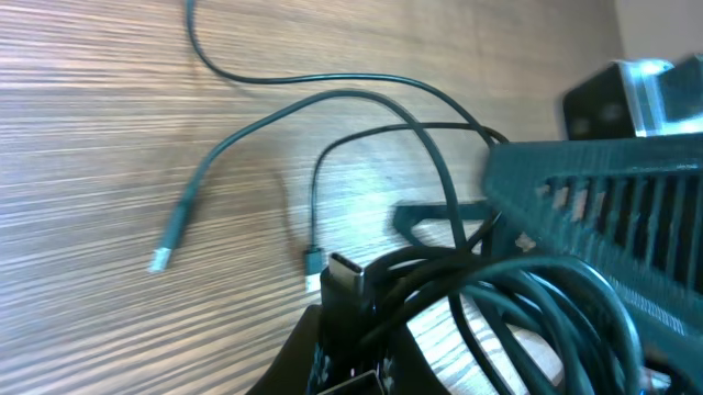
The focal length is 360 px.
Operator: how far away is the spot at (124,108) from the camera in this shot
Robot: The spot at (124,108) sits about 7.6 in away.
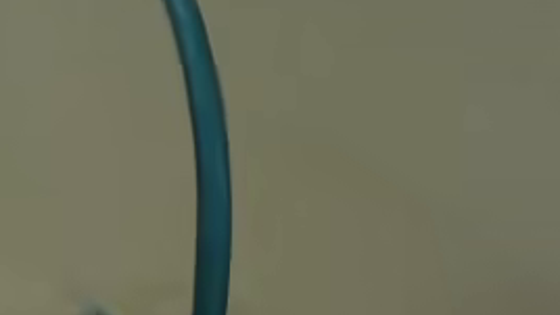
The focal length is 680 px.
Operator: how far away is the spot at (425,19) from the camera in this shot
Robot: The spot at (425,19) sits about 10.2 in away.
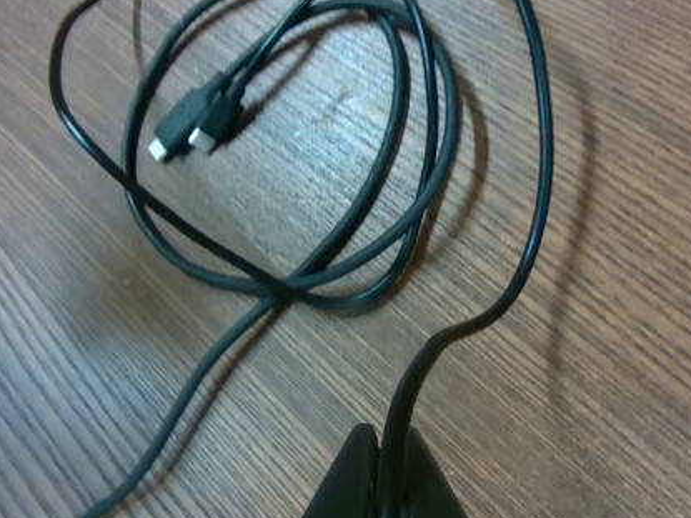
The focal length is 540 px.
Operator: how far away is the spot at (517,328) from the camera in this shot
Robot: The spot at (517,328) sits about 5.9 in away.
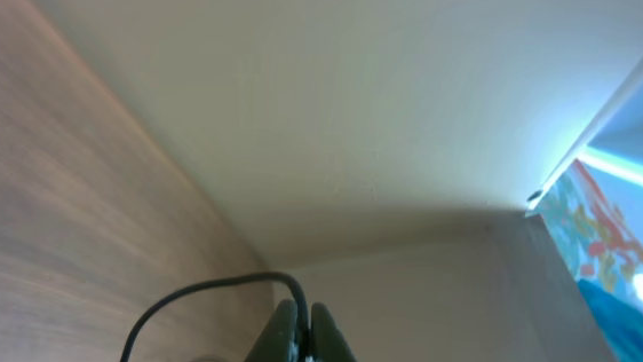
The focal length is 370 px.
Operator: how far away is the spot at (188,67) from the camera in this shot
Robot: The spot at (188,67) sits about 17.3 in away.
